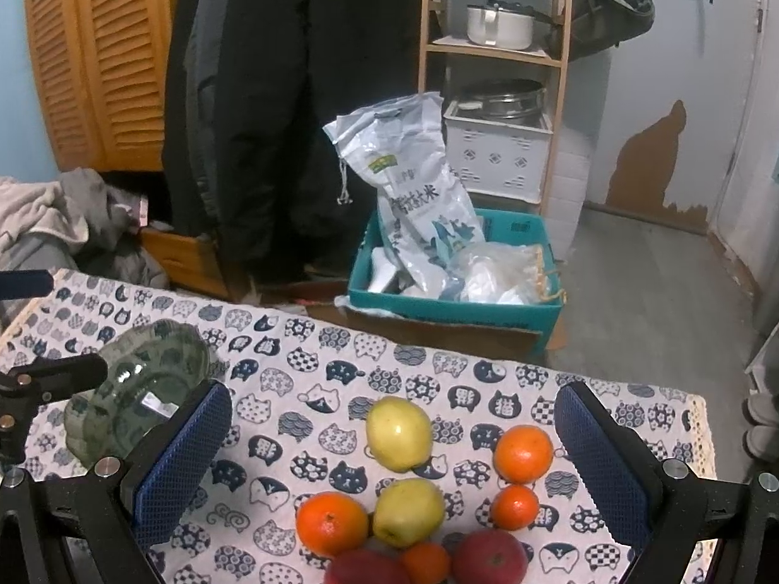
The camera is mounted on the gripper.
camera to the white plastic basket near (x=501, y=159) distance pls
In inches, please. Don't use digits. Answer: Thirty inches.
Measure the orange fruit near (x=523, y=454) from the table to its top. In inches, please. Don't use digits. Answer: Two inches.
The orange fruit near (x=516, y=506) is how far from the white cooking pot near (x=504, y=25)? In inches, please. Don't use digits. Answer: Thirty-two inches.
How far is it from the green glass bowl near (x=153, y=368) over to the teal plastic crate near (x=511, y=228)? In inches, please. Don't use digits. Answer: Twenty-eight inches.
